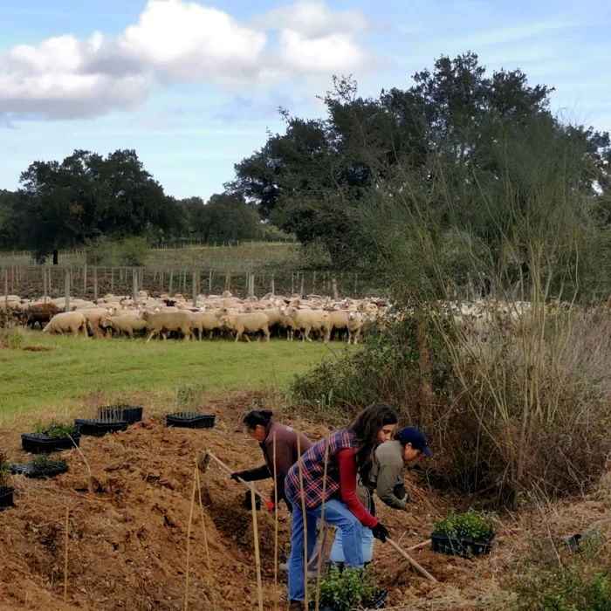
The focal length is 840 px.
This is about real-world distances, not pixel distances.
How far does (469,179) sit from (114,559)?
6.40 metres

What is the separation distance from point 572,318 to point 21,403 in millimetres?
8477

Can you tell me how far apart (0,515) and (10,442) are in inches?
121

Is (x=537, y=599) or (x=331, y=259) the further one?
(x=331, y=259)

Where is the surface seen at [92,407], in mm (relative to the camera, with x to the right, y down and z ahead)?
(-2887, 1376, 11320)

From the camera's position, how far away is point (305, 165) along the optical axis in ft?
52.9

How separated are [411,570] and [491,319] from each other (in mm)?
3734

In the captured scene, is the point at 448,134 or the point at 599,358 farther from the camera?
the point at 448,134

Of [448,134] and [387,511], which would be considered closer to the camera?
[387,511]

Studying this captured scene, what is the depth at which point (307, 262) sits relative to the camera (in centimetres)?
1451

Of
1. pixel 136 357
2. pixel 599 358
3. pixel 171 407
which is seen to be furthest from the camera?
pixel 136 357

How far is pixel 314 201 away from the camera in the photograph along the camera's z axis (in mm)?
14375

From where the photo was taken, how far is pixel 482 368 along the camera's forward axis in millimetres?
9578

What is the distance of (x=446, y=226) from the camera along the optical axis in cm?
1045

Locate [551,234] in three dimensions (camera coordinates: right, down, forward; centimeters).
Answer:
(287, -83, 977)

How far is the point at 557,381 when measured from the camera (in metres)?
9.47

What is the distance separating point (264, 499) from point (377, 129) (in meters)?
8.80

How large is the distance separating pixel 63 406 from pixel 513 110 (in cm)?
1066

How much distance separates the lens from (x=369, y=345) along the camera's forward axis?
11.7 metres

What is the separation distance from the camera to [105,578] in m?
6.51

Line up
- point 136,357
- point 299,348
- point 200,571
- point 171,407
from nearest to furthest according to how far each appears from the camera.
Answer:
point 200,571
point 171,407
point 136,357
point 299,348

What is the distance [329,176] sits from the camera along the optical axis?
605 inches

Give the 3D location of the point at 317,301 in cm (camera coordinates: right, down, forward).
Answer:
(46, -15, 3231)
